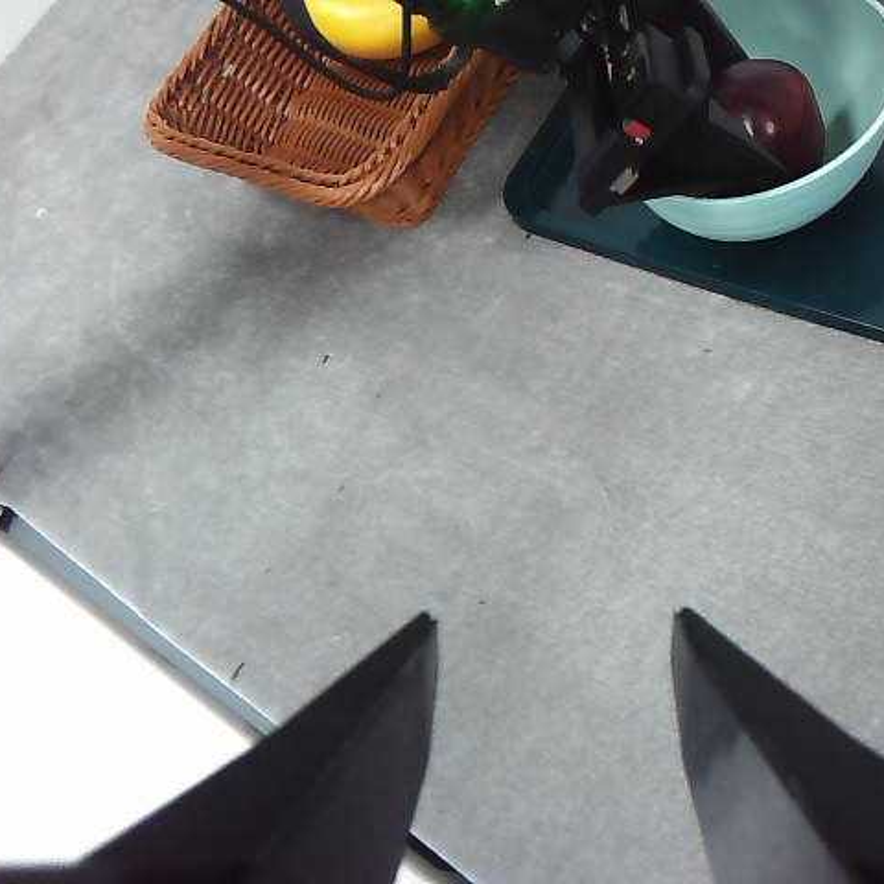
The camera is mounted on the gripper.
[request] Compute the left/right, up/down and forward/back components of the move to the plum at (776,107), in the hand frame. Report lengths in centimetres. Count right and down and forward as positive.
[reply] +8.7, -7.5, +24.2
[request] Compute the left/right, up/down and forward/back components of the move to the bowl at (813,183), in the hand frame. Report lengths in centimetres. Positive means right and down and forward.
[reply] +9.6, -4.9, +21.6
